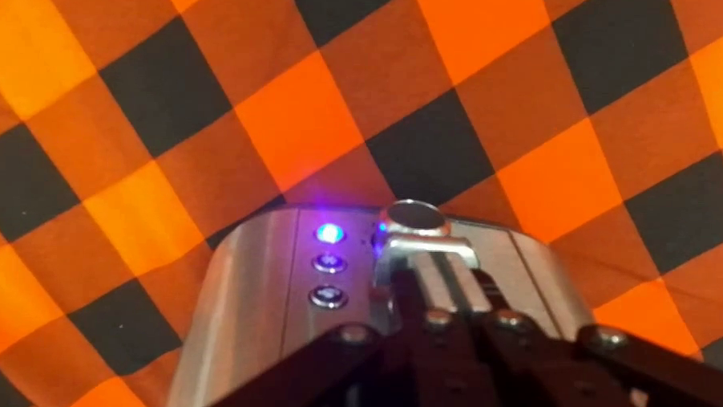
### Please report the distance between the lens and the button located at (330,235). Answer in mm.
It's 212 mm away.

### How distant is the silver lever located at (430,246) from the button located at (330,235), in mm?
The distance is about 50 mm.

### What's the 3D distance the spot at (617,46) to the spot at (660,311), in mm?
About 117 mm, straight-line.

### For this image, determine the depth of the silver lever located at (430,246). Answer in mm.
I'd estimate 173 mm.

### camera to the round knob located at (417,215) longer than camera to the spot at (108,311)?
nope

### Along the viewing direction, how far away is the spot at (617,46), in mm?
Somewhere near 230 mm.

